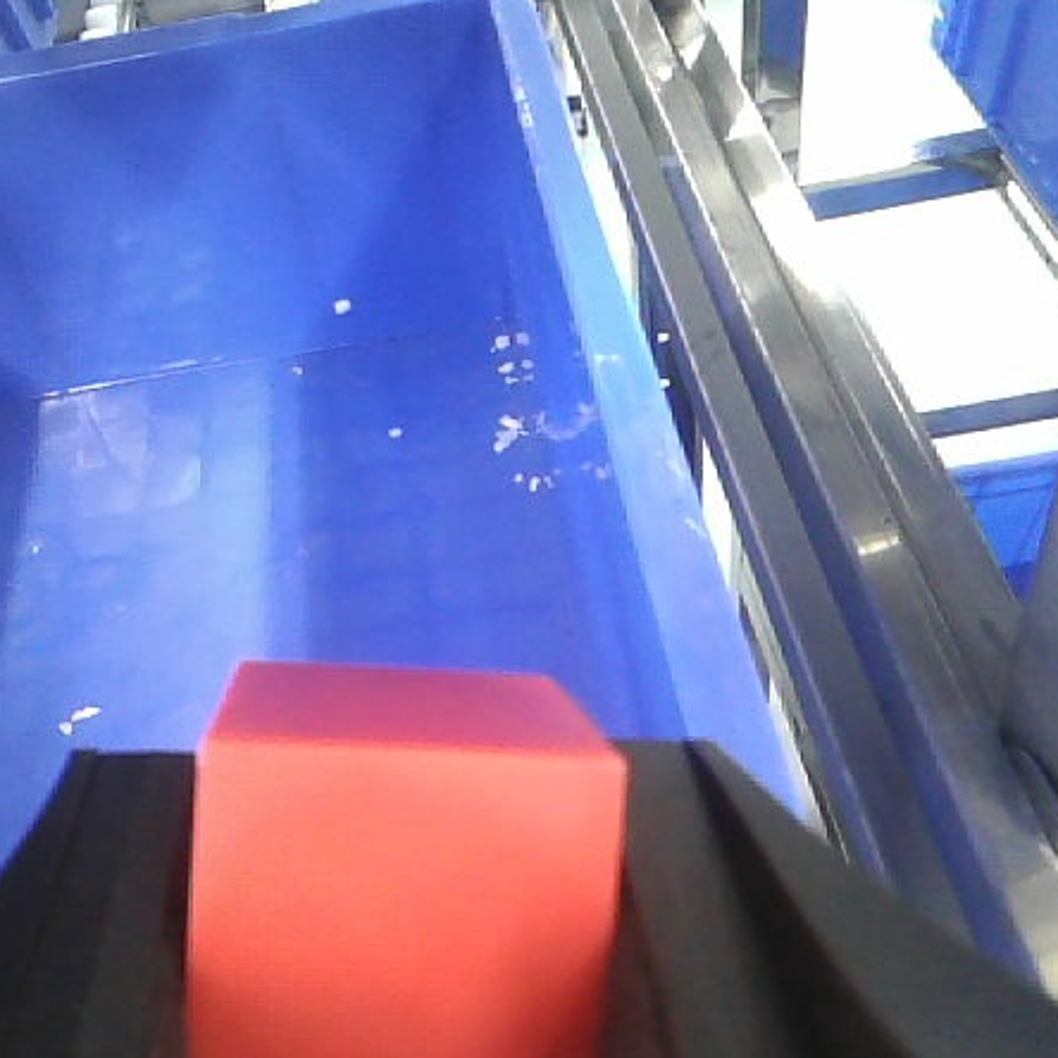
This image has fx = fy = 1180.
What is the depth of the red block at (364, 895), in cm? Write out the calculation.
Actual size ≈ 3.2 cm
Edges: (194, 887), (615, 909)
Size in the image = √((615 − 194)² + (909 − 887)²) = 422 px
Distance from the camera = focal length × actual size / size in the image = 1180 × 3.2 / 422 = 8.9 cm
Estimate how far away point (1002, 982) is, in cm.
7.5
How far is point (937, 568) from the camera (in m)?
0.47
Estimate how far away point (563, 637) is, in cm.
46.5
